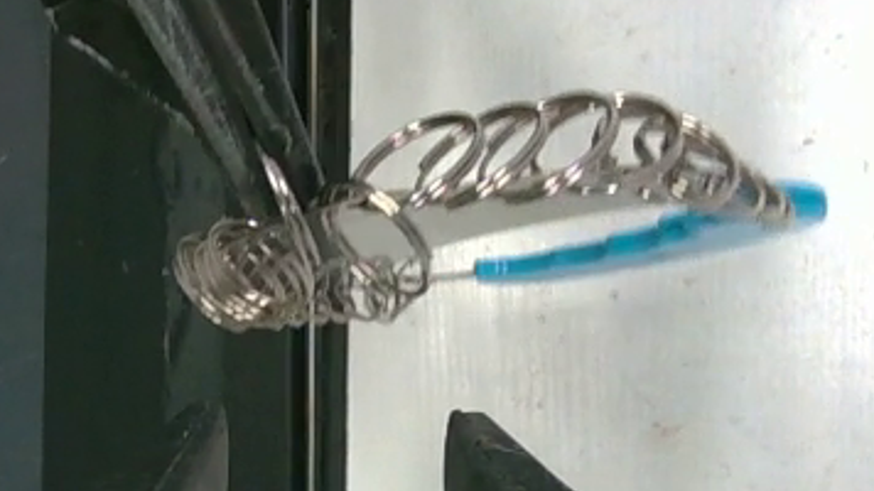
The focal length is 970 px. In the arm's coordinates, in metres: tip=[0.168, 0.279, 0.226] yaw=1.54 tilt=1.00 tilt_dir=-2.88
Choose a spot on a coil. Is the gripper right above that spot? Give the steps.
Coil: at (256, 276)
Spot straight below the gripper: (592, 399)
Gap right in the picture ≈ -0.018 m
Gap up in the picture ≈ 0.025 m
Picture right, in the arm's axes = (cos(yaw), sin(yaw)) = (cos(1.54), sin(1.54)) = (0.031, 1.000)
Picture up, in the arm's axes = (-sin(yaw), cos(yaw)) = (-1.000, 0.031)
Move = gap right × picture right + gap up × picture up = -0.018 × (0.031, 1.000) + 0.025 × (-1.000, 0.031) = (-0.026, -0.017) m
New position = tip + move = (0.168, 0.279) + (-0.026, -0.017) = (0.142, 0.262) m
Distance to move = √((-0.026)² + (-0.017)²) = 0.031 m
Lined up (within 0.02 m)? 0.031 ≥ 0.02, so no
